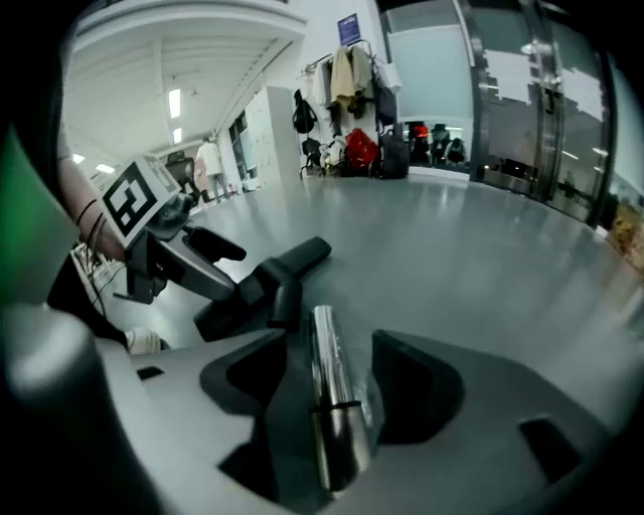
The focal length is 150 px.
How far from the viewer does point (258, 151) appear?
7.765 feet

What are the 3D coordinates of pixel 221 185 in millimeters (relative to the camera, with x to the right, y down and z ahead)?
(-2797, -1838, 3370)

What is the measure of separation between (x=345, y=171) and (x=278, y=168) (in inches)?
50.23

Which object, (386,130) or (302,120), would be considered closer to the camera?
(386,130)

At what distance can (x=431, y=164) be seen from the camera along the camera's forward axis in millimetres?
1470

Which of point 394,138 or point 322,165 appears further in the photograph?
point 322,165

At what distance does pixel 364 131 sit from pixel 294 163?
4.371 ft

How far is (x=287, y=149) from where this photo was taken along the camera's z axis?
7.111 ft

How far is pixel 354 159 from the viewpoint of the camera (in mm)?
1367

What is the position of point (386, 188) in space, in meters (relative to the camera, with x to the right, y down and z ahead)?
(0.396, -0.433, 0.913)

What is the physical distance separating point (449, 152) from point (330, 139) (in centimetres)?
142.6

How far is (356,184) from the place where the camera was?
1.12 metres

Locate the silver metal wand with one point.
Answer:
(329, 361)

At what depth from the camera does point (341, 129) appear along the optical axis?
1577 millimetres

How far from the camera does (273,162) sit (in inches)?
88.04

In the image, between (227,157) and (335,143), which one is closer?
(335,143)

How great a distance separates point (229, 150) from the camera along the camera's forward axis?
477.1cm

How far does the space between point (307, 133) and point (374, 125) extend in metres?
1.00
